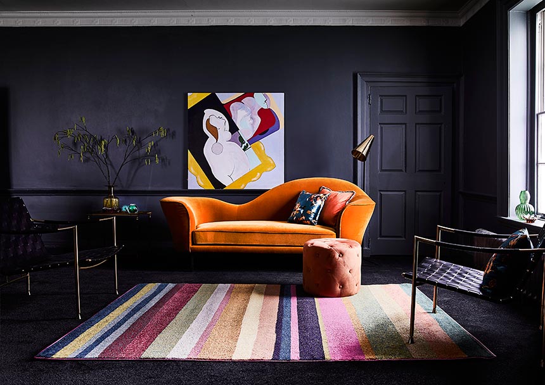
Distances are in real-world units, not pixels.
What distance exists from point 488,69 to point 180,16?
353cm

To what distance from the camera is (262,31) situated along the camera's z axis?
5.65m

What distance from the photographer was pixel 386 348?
8.56 feet

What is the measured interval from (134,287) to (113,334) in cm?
119

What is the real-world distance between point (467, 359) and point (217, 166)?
379 centimetres

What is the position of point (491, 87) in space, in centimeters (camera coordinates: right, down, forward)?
(222, -107, 471)

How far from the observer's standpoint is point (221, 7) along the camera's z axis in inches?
216

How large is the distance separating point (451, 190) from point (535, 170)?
5.16 feet

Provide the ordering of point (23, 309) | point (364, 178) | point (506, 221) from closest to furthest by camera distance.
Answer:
point (23, 309) → point (506, 221) → point (364, 178)

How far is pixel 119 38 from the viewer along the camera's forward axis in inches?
225

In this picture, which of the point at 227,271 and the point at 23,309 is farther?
the point at 227,271

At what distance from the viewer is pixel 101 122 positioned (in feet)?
18.9

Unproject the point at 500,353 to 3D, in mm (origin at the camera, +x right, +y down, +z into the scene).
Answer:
(1260, 889, 2578)

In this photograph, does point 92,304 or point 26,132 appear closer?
point 92,304

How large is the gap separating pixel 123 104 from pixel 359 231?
327 cm

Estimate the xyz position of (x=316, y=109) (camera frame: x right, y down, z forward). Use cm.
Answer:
(53, -101, 566)

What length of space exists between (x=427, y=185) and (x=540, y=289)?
2.38m

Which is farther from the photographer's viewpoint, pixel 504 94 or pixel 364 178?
pixel 364 178

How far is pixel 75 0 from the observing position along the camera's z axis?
5328 mm

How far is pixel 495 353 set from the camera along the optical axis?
2.57m

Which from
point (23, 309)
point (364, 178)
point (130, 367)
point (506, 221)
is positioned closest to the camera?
point (130, 367)

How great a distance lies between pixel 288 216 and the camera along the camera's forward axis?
17.4ft

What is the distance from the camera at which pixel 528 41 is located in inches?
161
